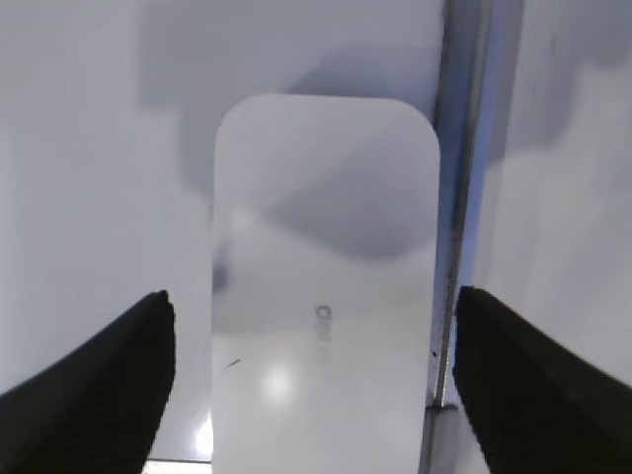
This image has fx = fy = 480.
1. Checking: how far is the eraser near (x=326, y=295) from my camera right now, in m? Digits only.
0.137
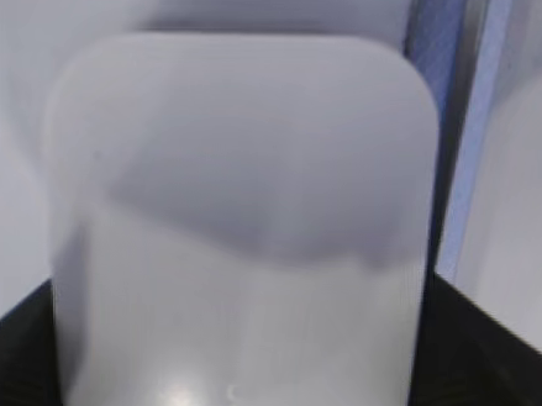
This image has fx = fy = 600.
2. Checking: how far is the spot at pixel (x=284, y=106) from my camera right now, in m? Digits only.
0.092
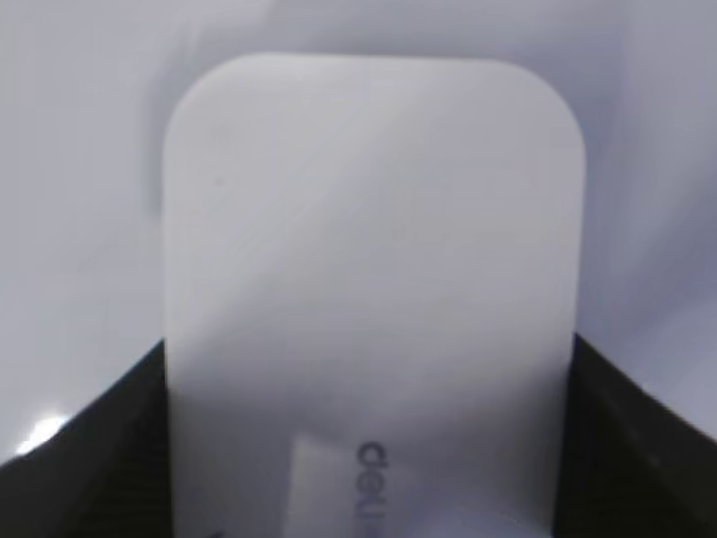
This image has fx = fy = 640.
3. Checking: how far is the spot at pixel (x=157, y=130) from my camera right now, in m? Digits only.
0.125
